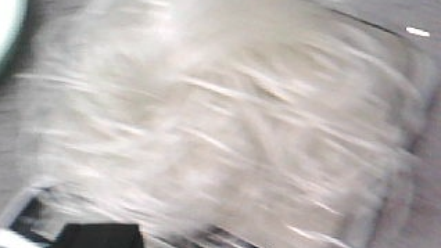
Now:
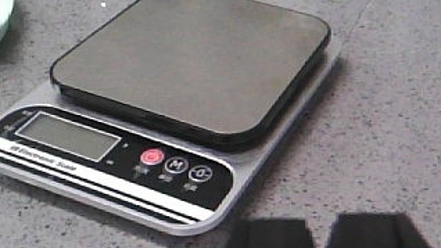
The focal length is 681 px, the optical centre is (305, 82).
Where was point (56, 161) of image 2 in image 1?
out of view
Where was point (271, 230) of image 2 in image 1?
on the gripper
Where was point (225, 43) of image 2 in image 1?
hidden
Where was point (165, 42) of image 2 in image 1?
hidden
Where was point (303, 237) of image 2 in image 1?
on the gripper
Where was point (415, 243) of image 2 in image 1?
on the gripper
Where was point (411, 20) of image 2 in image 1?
out of view
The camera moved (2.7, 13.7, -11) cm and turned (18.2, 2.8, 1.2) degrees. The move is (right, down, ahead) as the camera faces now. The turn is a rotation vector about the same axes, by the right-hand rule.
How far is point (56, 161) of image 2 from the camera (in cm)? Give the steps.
Match in image 1: out of view, so can't triangulate
Estimated depth ≈ 37.0 cm
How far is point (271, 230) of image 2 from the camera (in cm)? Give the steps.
Match in image 1: it moves with the camera, so can't triangulate
Estimated depth ≈ 10.3 cm
